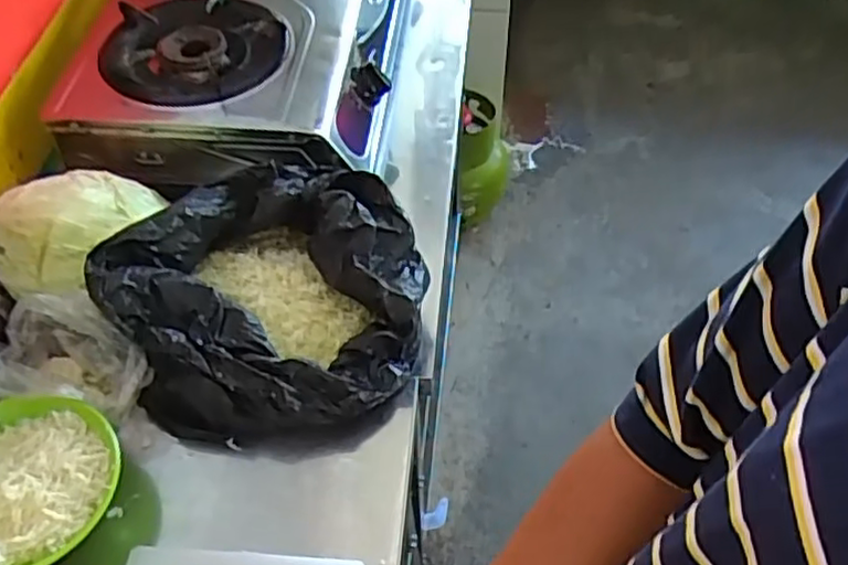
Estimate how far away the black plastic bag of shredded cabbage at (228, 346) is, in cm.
73.8
